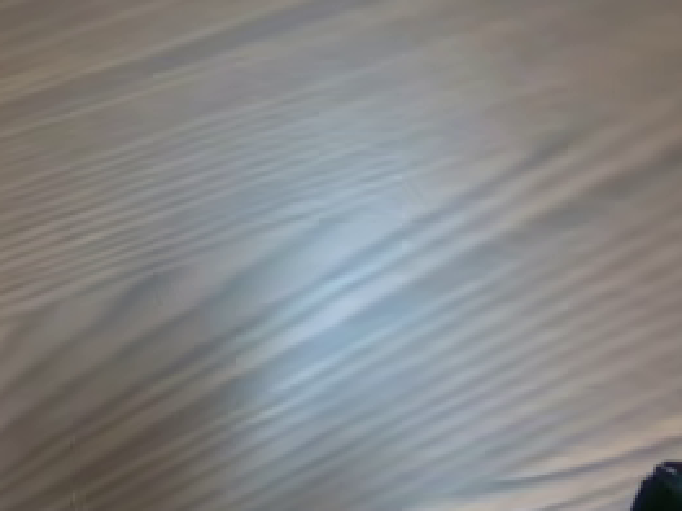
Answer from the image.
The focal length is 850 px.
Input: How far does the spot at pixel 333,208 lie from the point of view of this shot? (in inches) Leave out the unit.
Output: 13.9
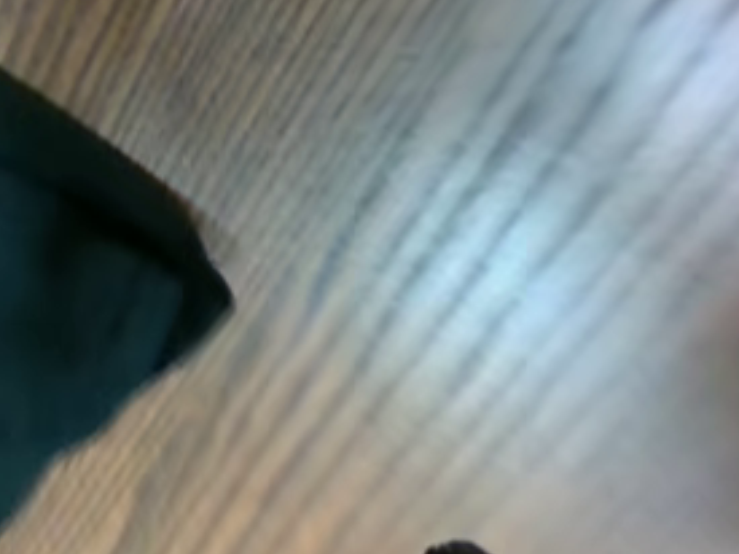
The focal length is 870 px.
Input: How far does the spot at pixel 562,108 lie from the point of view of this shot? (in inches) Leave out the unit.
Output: 6.6
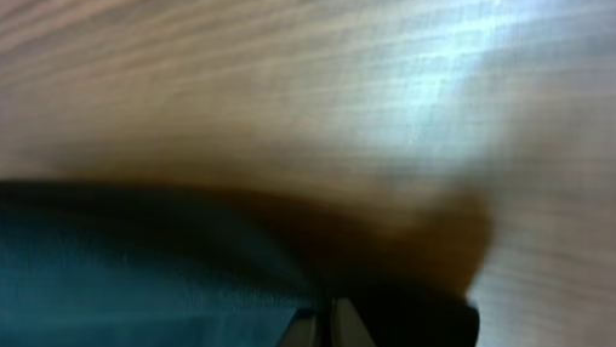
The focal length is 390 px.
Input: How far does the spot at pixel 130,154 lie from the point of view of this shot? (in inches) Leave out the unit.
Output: 9.6
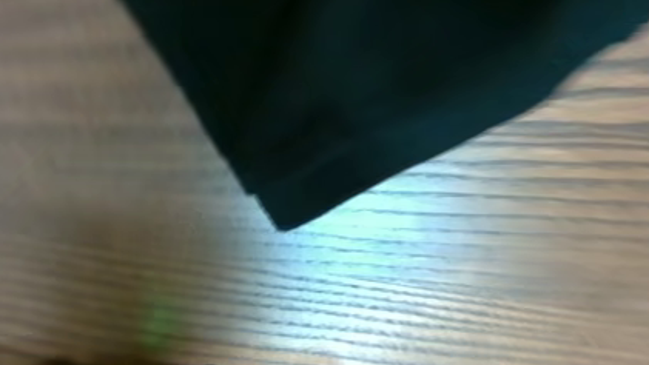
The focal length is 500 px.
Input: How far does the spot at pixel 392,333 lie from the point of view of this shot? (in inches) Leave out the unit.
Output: 8.1
